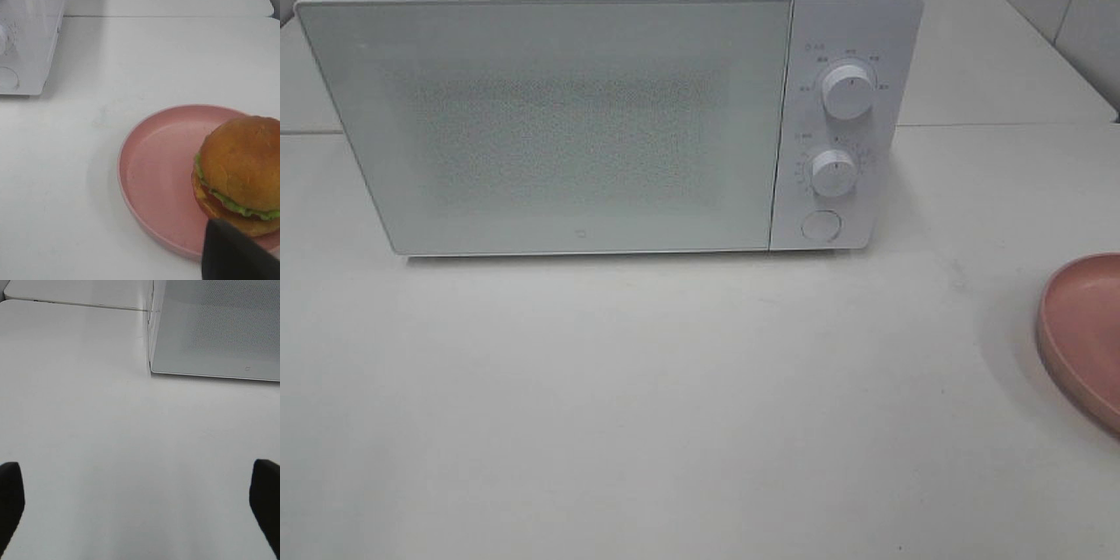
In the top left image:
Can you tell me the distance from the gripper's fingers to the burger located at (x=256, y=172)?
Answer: 25.4 centimetres
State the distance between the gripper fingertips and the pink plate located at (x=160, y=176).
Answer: 32.6 centimetres
